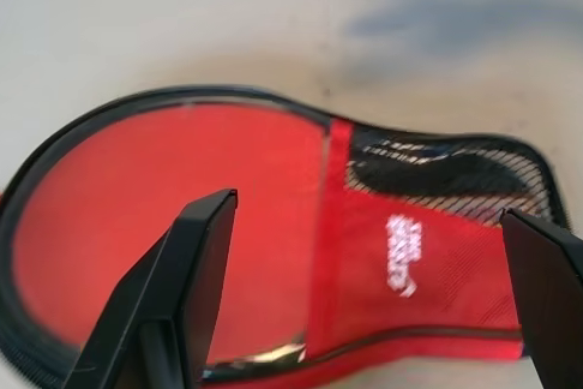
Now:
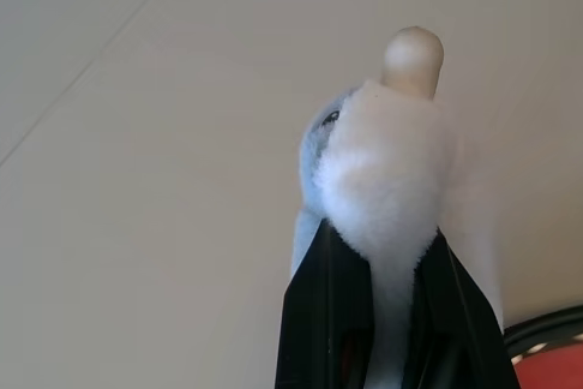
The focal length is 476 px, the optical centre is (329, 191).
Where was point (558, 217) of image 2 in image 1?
[182, 67]
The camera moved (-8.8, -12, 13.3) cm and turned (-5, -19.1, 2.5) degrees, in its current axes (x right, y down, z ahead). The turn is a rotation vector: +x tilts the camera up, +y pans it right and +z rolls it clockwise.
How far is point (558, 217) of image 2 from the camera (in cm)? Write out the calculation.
Match in image 1: (182, 67)
Lens distortion: small
Without the rotation = (182, 67) rotated by (5, 19.1, -2.5) degrees = (338, 31)
Disparity in x = 338 − 558 = -220 px
Pixels from centre = 338 − 329 = 9 px
Depth = (focal length × move right − pixels from centre × move ahead) / disparity = (476 × (-8.8) − 9 × 13.3) / (-220) = (-4188.8 − 119.7) / (-220) = -4308.5 / (-220) = 19.6 cm
